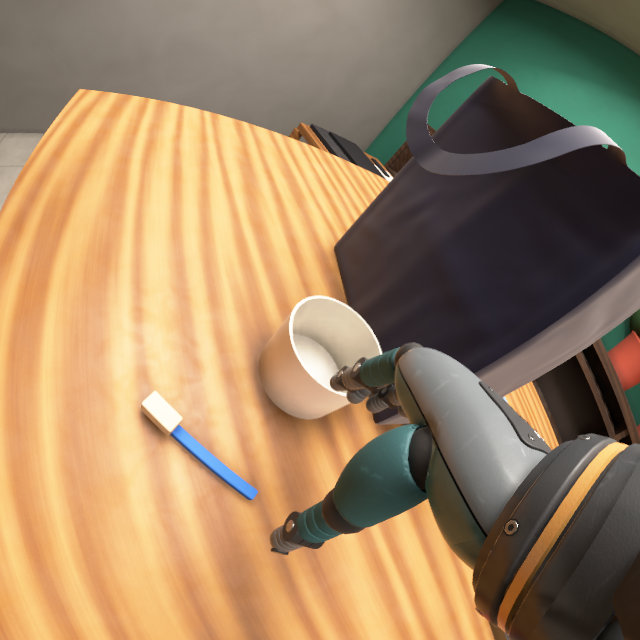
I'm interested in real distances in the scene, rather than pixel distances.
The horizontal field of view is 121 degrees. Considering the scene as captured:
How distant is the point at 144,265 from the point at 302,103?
6.900 ft

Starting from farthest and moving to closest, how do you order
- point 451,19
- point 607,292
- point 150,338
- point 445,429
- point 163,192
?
point 451,19, point 163,192, point 150,338, point 607,292, point 445,429

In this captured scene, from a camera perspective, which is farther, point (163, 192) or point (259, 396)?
point (163, 192)

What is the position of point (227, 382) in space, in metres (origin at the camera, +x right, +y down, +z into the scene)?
(-0.092, 0.062, 0.287)

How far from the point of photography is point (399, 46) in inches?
59.17

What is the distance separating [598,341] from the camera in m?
0.925

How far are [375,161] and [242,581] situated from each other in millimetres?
1697

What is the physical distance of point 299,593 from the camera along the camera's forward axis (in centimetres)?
19.6

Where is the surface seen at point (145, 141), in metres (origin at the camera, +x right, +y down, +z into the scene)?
(-0.314, -0.321, 0.417)

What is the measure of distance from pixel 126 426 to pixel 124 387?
35 mm

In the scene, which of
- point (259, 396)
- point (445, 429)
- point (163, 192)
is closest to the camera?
point (445, 429)

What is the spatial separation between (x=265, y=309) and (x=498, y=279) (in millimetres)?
268

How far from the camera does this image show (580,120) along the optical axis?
1.025m

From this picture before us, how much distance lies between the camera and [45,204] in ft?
0.815

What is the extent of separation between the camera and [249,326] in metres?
0.341

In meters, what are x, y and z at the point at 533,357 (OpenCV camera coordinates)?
(0.222, 0.039, 0.260)

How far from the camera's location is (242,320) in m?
0.340

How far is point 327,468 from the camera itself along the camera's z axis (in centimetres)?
29.3

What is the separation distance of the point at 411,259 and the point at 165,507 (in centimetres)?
37.4

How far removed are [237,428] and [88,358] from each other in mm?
155

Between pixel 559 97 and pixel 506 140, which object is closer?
pixel 506 140

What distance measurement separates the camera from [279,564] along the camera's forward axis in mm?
207
